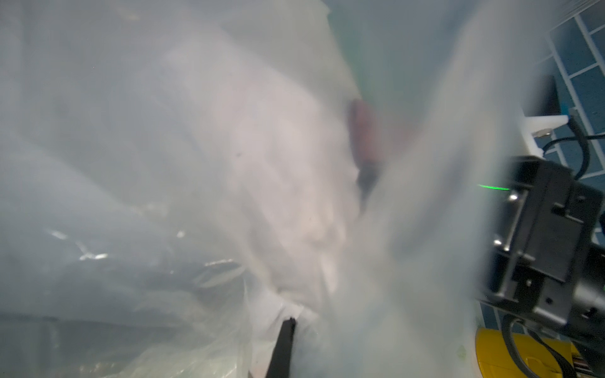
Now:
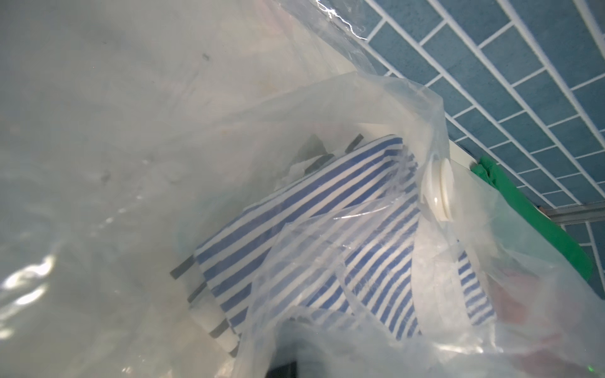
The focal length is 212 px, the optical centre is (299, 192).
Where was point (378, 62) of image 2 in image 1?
out of view
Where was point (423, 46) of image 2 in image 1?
out of view
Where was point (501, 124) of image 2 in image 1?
out of view
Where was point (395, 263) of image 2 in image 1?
out of view
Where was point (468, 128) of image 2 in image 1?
out of view
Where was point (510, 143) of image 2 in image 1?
out of view
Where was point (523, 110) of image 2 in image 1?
out of view
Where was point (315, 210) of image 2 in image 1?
out of view
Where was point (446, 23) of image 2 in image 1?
out of view
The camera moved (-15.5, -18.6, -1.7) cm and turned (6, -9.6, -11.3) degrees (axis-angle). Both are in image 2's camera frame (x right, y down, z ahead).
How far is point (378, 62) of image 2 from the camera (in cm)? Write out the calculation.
Same point in image 1: out of view, so can't triangulate
Depth ≈ 31.9 cm
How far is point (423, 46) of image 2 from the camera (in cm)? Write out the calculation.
Same point in image 1: out of view, so can't triangulate
Depth ≈ 29.3 cm
